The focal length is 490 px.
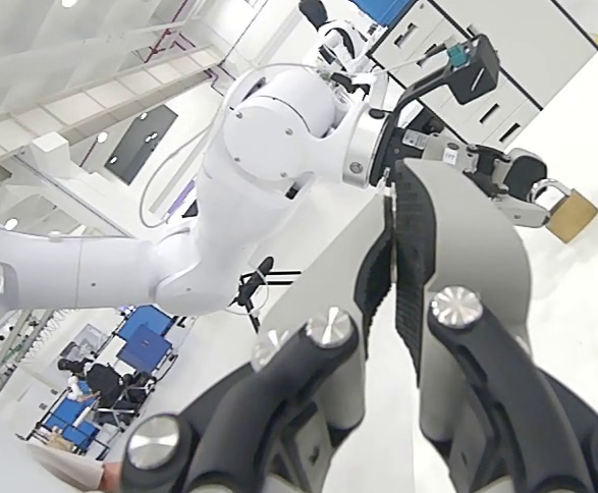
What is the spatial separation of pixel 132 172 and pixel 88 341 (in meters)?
2.104

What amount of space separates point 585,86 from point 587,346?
391 millimetres

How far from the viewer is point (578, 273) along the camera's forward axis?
0.385m

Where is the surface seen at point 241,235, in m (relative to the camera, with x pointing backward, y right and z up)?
(-0.505, -0.053, 0.012)

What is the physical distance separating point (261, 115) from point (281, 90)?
3.2cm

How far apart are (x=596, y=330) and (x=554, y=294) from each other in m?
0.067

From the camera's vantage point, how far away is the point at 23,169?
5.401 metres

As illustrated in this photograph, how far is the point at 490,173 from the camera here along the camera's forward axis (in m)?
0.431

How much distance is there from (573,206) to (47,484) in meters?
0.532

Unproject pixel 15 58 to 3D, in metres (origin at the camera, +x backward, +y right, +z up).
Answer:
(-4.881, -2.751, 1.832)

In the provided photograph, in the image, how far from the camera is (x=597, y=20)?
2341mm

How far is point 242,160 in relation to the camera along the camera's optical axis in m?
0.438

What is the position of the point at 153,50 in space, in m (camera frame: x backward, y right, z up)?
(-6.373, -1.866, 2.559)

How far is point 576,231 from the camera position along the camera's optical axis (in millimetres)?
414

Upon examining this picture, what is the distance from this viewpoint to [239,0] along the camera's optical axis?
6006mm

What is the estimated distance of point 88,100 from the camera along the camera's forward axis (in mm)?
5898

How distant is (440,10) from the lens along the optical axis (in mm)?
1894

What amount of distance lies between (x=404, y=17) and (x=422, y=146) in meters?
1.762
